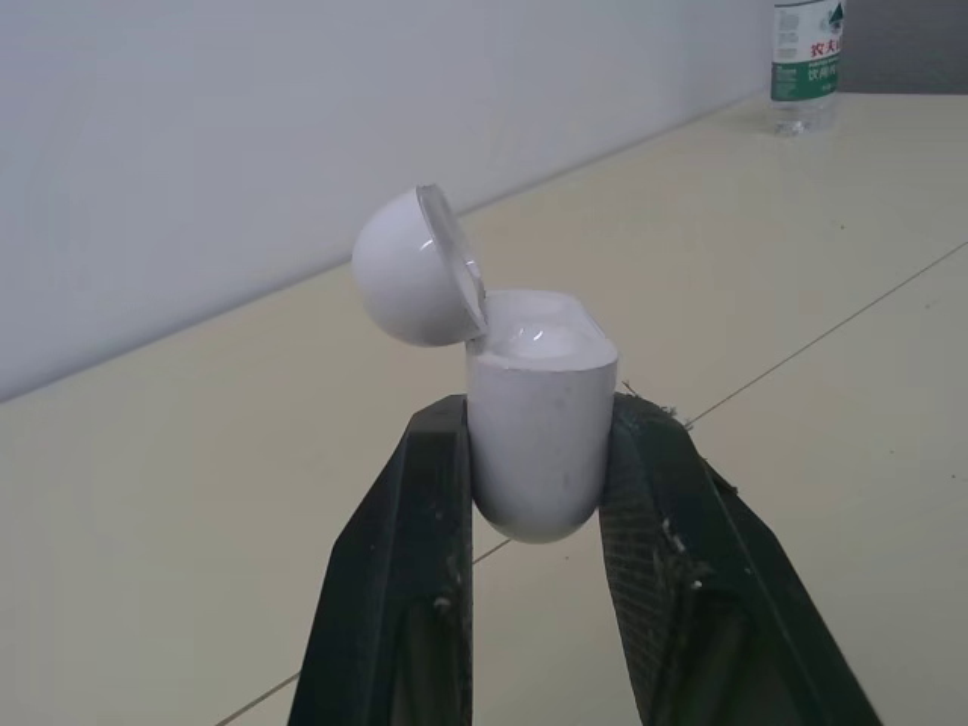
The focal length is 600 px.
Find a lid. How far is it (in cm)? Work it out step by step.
Location: (415, 268)
Endpoints: (390, 202), (442, 346)
Span in pixels = √((442 - 390)² + (346 - 202)²) = 153 px
Physical span ≈ 2.0 cm
Distance = focal length · physical span / span in pixels = 600 · 2.0 / 153 = 7.8 cm
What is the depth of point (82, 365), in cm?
56.4
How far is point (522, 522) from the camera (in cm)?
8.1
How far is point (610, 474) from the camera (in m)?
0.08
